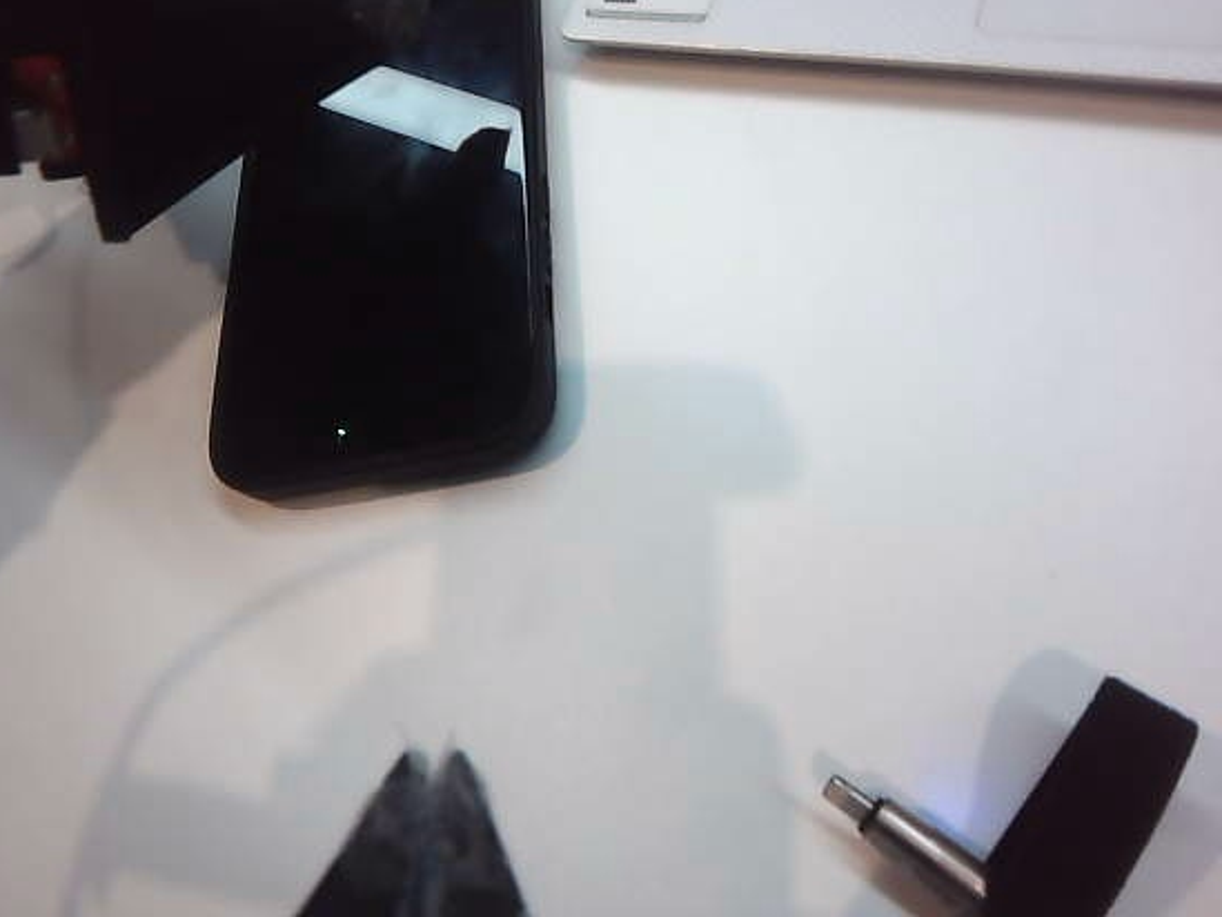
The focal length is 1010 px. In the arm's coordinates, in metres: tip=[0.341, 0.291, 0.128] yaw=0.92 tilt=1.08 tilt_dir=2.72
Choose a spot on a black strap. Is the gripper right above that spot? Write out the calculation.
Black strap: pixel (1100, 786)
Spot straight below the gripper: (685, 839)
Gap right in the image ~ 0.062 m
Gap up in the image ~ 0.006 m
Image right, in the arm's axes = (cos(yaw), sin(yaw)) = (cos(0.92), sin(0.92)) = (0.606, 0.796)
Image up, in the arm's axes = (-sin(yaw), cos(yaw)) = (-0.796, 0.606)
Move = gap right * image right + gap up * image up = 0.062 * (0.606, 0.796) + 0.006 * (-0.796, 0.606) = (0.033, 0.053) m
New position = tip + move = (0.341, 0.291) + (0.033, 0.053) = (0.374, 0.344) m
Length of the move = sqrt(0.033**2 + 0.053**2) = 0.062 m
Lined up (within 0.02 m)? 0.062 >= 0.02, so no
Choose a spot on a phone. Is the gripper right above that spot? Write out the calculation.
Phone: pixel (388, 274)
Spot straight below the gripper: (685, 839)
Gap right in the image ~ -0.057 m
Gap up in the image ~ 0.115 m
Image right, in the arm's axes = (cos(yaw), sin(yaw)) = (cos(0.92), sin(0.92)) = (0.606, 0.796)
Image up, in the arm's axes = (-sin(yaw), cos(yaw)) = (-0.796, 0.606)
Move = gap right * image right + gap up * image up = -0.057 * (0.606, 0.796) + 0.115 * (-0.796, 0.606) = (-0.126, 0.024) m
New position = tip + move = (0.341, 0.291) + (-0.126, 0.024) = (0.215, 0.315) m
Length of the move = sqrt((-0.126)**2 + 0.024**2) = 0.128 m
Lined up (within 0.02 m)? 0.128 >= 0.02, so no
